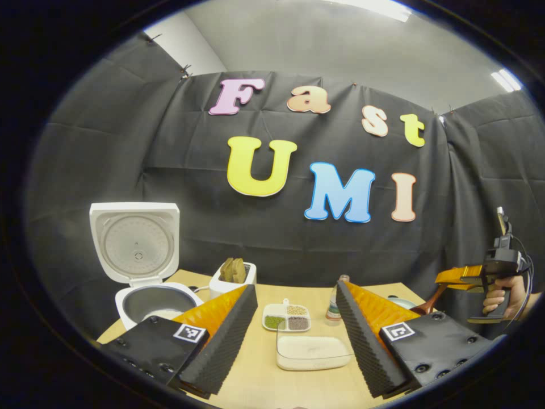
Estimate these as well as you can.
Q1. Could you estimate how far the surface at [174, 170] is from the camera, in cm?
A1. About 90 centimetres.

Q2. Estimate how far from the lens the surface at [201, 224] is. [cm]
A2. About 91 centimetres.

Q3. Camera distance of the surface at [399, 143], in cm?
A3. About 85 centimetres.

Q4. Where along the depth axis is the surface at [153, 151], counting from the camera, in cm?
A4. About 89 centimetres.

Q5. Depth estimate for the surface at [250, 232], please. [cm]
A5. About 92 centimetres.

Q6. Can you tell how far the surface at [158, 197] is from the camera, in cm?
A6. About 89 centimetres.

Q7. How far off is the surface at [216, 256] from whoever took this picture, in cm?
A7. About 91 centimetres.

Q8. In the actual world, the surface at [153, 151] is how far from the surface at [399, 143], in cm?
A8. About 150 centimetres.

